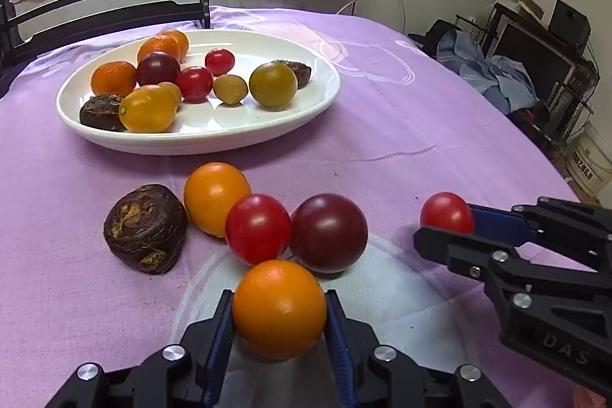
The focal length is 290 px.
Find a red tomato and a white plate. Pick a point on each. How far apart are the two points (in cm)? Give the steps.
Red tomato: at (257, 226), depth ~ 11.6 cm
White plate: at (188, 134), depth ~ 14.6 cm
Offset in the image plane ~ 6.4 cm
Depth offset = 14.6 - 11.6 = 3.0 cm
Straight-line distance = sqrt(offset in the image plane**2 + depth offset**2) = sqrt(6.4**2 + 3.0**2) = 7.1 cm
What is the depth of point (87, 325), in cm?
11.2
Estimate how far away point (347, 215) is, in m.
0.13
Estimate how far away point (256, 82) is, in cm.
20.9
